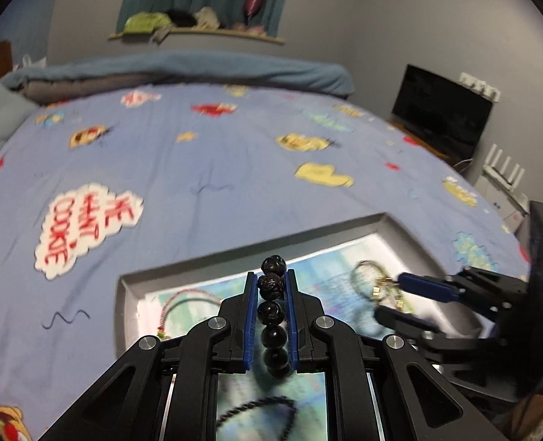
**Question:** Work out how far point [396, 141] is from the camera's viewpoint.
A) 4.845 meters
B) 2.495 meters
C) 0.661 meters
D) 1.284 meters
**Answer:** C)

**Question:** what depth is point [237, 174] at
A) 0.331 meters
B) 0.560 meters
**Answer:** A)

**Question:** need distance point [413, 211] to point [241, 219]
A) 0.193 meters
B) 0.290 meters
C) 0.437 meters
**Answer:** B)

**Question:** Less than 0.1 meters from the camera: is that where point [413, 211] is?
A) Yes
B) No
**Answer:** B)

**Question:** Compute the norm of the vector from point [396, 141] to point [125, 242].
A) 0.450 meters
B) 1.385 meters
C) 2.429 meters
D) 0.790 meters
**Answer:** D)

